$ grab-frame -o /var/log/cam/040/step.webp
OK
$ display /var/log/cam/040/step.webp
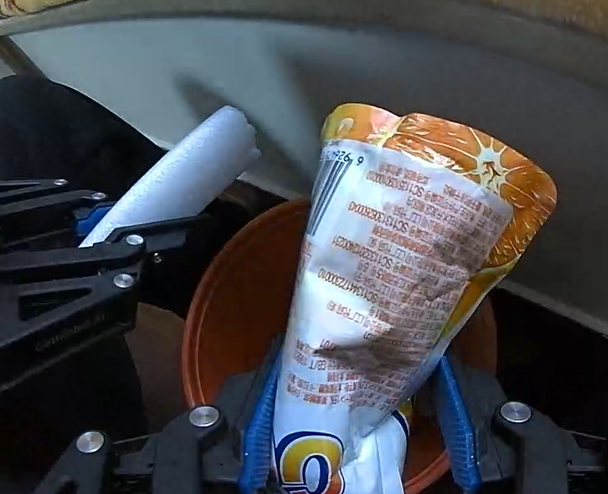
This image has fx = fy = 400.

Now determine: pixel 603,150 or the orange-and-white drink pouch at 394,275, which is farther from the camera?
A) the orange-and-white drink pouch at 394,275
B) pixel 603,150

B)

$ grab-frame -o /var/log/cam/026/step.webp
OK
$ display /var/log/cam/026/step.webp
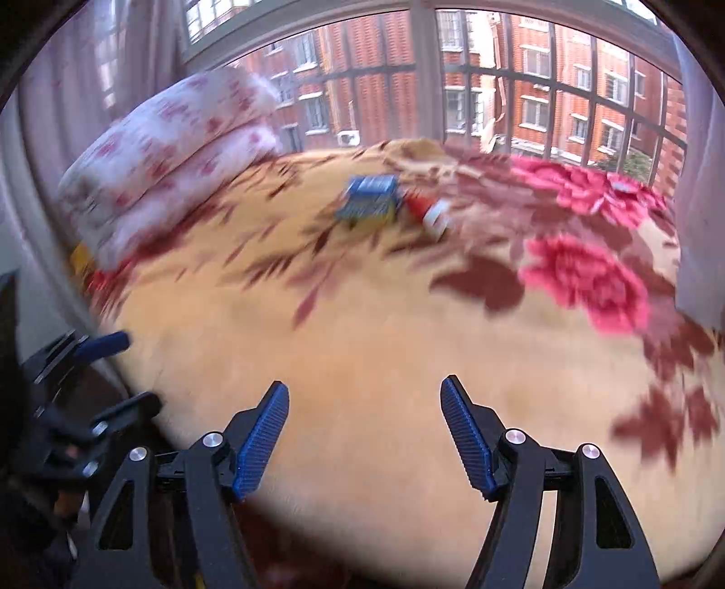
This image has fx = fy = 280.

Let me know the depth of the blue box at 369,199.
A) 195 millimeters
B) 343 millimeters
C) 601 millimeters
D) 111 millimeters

B)

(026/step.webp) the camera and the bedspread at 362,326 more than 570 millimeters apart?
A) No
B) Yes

A)

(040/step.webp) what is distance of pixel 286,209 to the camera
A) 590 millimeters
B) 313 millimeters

B)

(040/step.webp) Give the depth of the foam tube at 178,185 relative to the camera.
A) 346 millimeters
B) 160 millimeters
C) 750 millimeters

B)

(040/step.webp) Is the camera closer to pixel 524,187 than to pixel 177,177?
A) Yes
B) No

A)

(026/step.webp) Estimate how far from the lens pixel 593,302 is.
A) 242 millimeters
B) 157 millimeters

A)

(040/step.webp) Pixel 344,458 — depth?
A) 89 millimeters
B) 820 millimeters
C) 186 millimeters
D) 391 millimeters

A)

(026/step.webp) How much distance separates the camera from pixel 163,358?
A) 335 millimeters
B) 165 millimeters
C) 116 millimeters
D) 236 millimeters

D)

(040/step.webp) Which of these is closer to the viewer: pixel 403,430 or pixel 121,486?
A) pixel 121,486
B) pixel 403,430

A)

